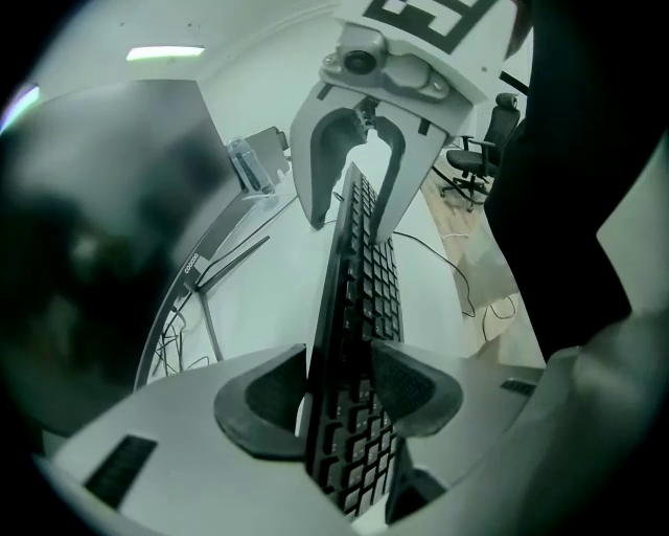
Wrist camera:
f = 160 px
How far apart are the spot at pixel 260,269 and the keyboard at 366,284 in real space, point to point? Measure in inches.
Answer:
approx. 10.8 in
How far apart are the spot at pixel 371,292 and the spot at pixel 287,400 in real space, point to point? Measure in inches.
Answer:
approx. 3.8 in
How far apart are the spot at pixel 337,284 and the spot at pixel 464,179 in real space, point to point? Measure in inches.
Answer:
approx. 98.4 in
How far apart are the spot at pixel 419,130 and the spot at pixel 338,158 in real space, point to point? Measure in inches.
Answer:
approx. 3.0 in
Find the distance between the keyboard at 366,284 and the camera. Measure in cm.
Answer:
approx. 12.7 cm
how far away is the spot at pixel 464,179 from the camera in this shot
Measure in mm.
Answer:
approx. 1570 mm
